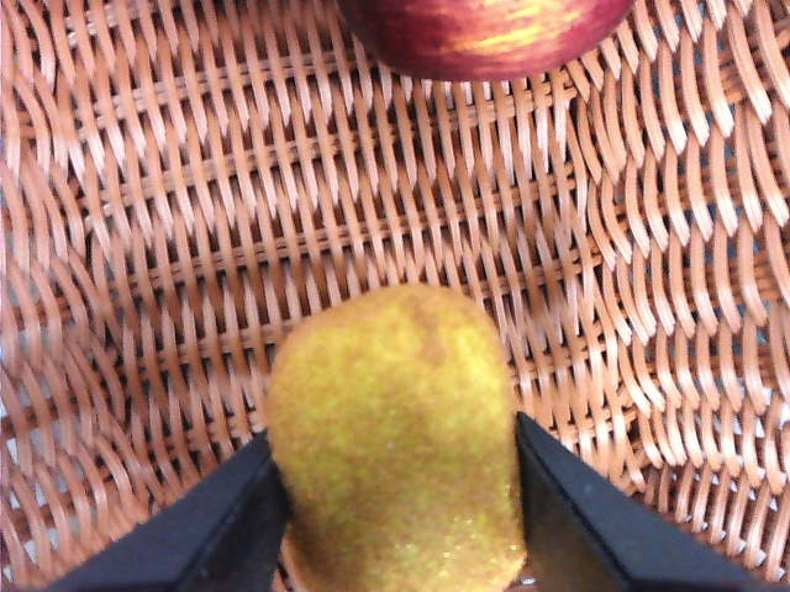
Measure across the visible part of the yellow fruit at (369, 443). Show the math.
Physical size: about 4.4 cm
Opposite edges: (273, 450), (513, 434)
Size in the image = sqrt((513 - 273)^2 + (450 - 434)^2) = 241 px
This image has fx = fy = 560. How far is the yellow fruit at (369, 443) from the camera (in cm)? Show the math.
Distance from the camera = focal length * physical size / size in the image = 560 * 4.4 / 241 = 10.2 cm
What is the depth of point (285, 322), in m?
0.146
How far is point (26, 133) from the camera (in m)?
0.132
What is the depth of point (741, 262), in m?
0.118
